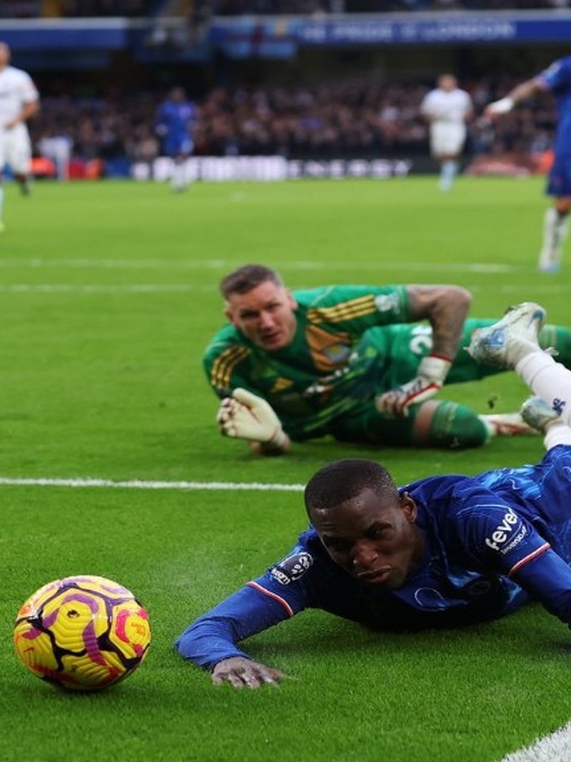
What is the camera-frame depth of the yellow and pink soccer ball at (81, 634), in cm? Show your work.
Edge pixels: (12, 633), (152, 633)
True size parallel to the image plane ≈ 34.5 cm
Apparent size = 152 - 12 = 140 px
Focal length ≈ 1780 px
Distance from the camera = focal length · true size / apparent size = 1780 · 34.5 / 140 = 438.6 cm
